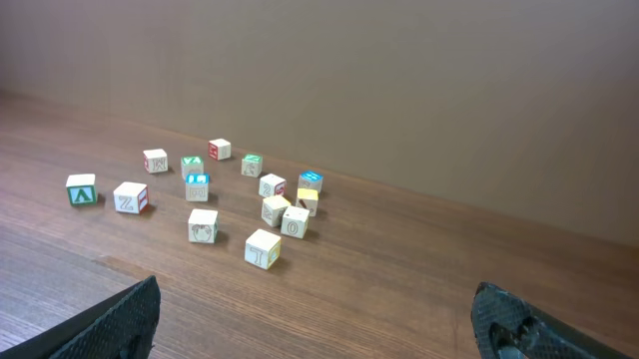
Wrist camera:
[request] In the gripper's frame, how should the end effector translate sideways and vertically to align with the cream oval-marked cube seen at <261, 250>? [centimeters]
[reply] 6.2 centimeters to the left; 14.9 centimeters down
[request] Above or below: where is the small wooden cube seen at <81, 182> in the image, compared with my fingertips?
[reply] Above
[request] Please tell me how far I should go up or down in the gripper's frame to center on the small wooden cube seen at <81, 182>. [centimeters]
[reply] 10.8 centimeters down
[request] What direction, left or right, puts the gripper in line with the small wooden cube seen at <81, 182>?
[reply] Left
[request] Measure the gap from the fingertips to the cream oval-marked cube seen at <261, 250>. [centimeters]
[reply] 27.3 centimeters
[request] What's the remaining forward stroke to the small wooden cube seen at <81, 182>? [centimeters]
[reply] 30.5 centimeters
